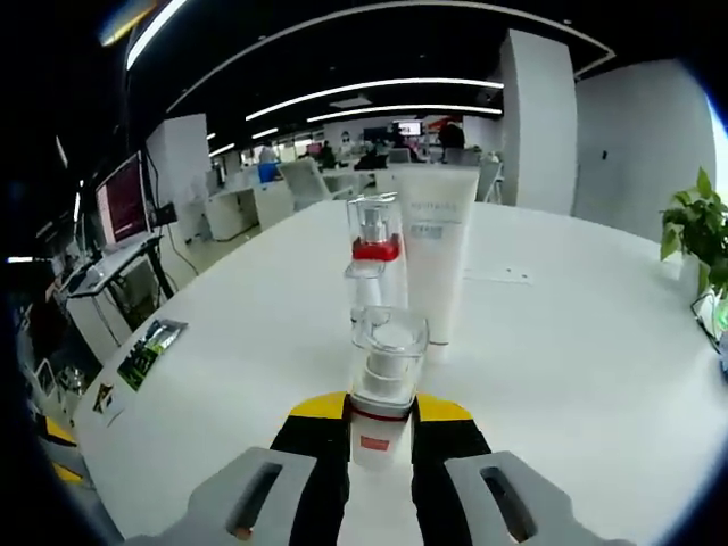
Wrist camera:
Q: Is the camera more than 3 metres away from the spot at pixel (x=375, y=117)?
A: yep
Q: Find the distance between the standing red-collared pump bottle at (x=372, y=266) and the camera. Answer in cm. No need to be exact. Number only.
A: 18
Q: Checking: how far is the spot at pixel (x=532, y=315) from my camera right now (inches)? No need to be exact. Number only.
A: 11
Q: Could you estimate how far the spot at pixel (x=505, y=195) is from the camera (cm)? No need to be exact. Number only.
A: 244
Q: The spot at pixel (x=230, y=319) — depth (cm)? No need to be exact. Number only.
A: 32
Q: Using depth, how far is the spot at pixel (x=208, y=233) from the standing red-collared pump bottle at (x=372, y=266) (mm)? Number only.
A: 4427
